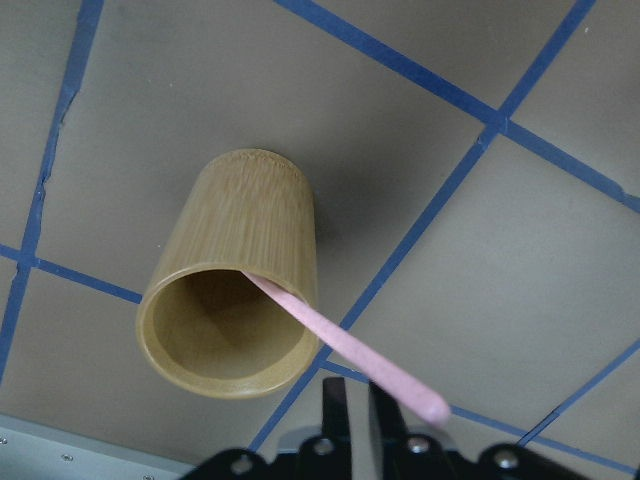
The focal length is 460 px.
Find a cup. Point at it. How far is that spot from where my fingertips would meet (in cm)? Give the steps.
Where the fingertips would meet: at (356, 411), depth ≈ 16.0 cm
Cup: at (214, 335), depth ≈ 25.4 cm
Ahead = object depth − fingertip depth = 25.4 − 16.0 = 9.4 cm
Right of the fingertips ≈ -7.2 cm
Down from the fingertips ≈ -0.6 cm
Total distance = √(ahead² + right² + down²) = √(9.4² + (-7.2)² + (-0.6)²) = 11.9 cm
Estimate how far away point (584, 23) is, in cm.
25.9
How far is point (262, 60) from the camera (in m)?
0.265
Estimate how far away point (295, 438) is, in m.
0.448
